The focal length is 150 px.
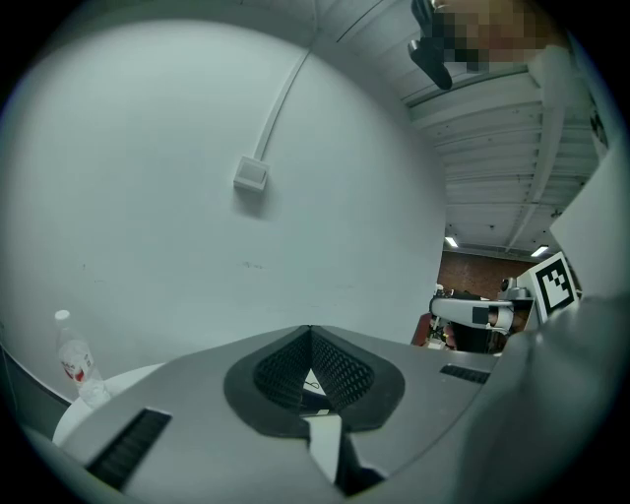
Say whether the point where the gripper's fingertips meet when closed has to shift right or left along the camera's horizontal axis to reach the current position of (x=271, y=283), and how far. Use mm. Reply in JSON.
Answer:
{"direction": "left", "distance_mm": 154}

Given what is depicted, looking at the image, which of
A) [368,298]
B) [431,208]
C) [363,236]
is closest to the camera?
[363,236]

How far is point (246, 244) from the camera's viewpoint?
0.424 metres

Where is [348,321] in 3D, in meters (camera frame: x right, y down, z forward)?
(0.172, 0.348, 0.699)

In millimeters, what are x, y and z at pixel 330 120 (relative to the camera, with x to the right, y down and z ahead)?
(66, -564, 507)

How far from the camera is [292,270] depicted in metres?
0.514

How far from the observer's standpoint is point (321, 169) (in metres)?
0.520

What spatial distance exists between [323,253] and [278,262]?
181 millimetres

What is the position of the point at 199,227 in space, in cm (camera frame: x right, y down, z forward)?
(-32.1, -6.9, 34.9)

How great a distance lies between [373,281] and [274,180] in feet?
2.200

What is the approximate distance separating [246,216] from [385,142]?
87.6 cm

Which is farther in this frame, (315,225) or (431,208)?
(431,208)

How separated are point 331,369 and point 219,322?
47.1 cm

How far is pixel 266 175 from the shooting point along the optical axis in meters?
0.386

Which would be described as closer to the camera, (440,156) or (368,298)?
(368,298)

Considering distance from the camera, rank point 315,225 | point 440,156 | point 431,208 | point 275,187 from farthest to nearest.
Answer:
point 440,156
point 431,208
point 315,225
point 275,187

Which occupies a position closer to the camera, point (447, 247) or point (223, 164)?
point (223, 164)

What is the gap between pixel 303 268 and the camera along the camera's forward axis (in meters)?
0.535

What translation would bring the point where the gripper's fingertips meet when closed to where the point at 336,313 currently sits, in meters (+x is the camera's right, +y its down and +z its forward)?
(0.090, 0.226, 0.537)

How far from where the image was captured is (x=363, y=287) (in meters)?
0.723

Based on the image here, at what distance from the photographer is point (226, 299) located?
408 millimetres

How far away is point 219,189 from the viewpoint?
0.362 m

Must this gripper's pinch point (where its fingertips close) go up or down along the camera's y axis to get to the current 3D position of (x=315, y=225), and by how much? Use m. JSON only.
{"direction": "up", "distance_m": 0.152}

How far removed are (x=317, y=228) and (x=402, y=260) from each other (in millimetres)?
687

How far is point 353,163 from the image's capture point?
597mm

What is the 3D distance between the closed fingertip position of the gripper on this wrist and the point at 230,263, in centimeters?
39.3

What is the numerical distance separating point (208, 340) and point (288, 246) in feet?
1.371
